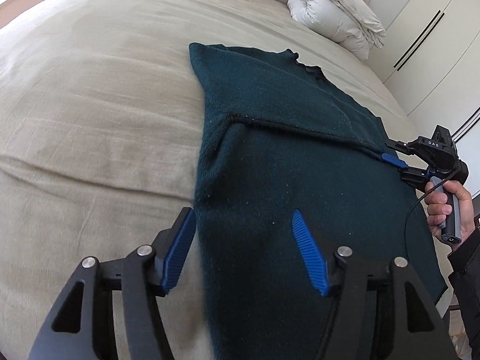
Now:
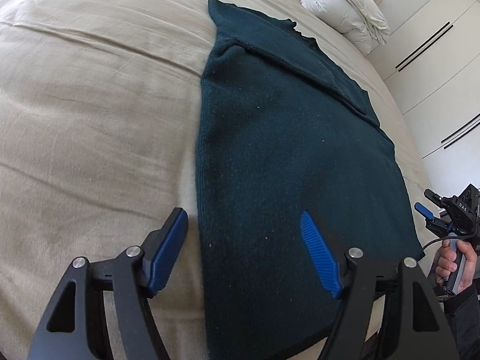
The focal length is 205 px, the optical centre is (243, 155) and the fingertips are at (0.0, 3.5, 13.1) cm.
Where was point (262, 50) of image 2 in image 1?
[267, 120]
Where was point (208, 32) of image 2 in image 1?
[193, 105]
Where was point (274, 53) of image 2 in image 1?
[282, 119]
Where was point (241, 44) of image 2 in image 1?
[239, 120]
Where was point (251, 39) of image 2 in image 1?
[251, 105]
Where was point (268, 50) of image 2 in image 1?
[275, 117]
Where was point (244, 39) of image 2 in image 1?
[242, 109]
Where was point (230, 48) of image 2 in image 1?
[226, 136]
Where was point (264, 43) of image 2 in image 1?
[268, 106]
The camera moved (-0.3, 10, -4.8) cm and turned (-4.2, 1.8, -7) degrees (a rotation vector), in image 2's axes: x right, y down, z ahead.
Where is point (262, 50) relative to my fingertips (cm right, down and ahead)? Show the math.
Match in image 1: (267, 120)
Lens distortion: too large to triangulate
Estimated depth ~ 26.5 cm
Right of the camera ~ 2.7 cm
Down from the camera ~ -15.0 cm
Offset = (right, down, depth) - fingertips = (2.7, -15.0, 26.5) - (0.0, 3.5, 13.1) = (2.7, -18.5, 13.4) cm
Between the fingers? no
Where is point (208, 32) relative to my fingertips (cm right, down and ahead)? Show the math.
Match in image 1: (193, 105)
Lens distortion: too large to triangulate
Estimated depth ~ 24.2 cm
Right of the camera ~ -4.7 cm
Down from the camera ~ -16.9 cm
Offset = (right, down, depth) - fingertips = (-4.7, -16.9, 24.2) - (0.0, 3.5, 13.1) = (-4.7, -20.4, 11.1) cm
Between the fingers? no
